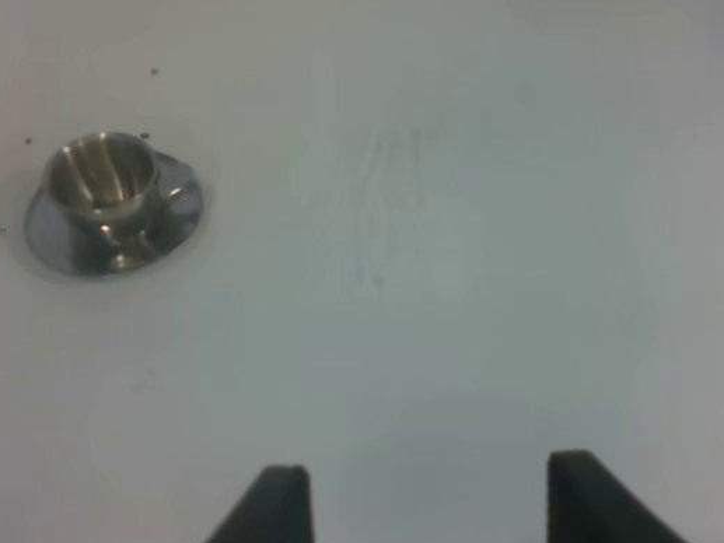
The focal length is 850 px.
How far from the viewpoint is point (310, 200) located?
0.506 metres

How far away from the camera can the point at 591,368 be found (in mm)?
434

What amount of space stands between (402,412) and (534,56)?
0.291 metres

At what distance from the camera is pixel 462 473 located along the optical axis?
39.9 cm

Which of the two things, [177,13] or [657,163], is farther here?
[177,13]

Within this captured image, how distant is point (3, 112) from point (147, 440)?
0.842ft

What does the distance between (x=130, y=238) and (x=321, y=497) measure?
6.97 inches

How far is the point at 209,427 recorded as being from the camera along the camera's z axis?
41.5cm

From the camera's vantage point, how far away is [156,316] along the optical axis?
45.5 centimetres

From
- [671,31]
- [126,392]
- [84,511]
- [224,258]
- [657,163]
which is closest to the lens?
[84,511]

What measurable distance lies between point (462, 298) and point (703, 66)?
0.866ft

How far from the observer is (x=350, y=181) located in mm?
515

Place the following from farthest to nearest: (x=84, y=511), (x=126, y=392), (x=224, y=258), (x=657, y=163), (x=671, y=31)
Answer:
(x=671, y=31)
(x=657, y=163)
(x=224, y=258)
(x=126, y=392)
(x=84, y=511)

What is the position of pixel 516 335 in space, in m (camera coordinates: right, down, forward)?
(0.081, 0.034, 0.447)

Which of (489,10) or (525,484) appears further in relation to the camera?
(489,10)

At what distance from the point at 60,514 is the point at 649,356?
0.294m

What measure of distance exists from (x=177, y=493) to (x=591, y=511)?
328 millimetres

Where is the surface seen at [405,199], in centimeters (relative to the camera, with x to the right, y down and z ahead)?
(2.6, -4.3, 50.6)

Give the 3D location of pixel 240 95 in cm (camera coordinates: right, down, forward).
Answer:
(-7.9, -11.4, 56.1)

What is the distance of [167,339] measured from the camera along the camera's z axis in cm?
44.7

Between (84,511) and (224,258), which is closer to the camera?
(84,511)

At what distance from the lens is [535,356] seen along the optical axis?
0.438 m

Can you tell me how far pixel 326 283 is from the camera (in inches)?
18.44
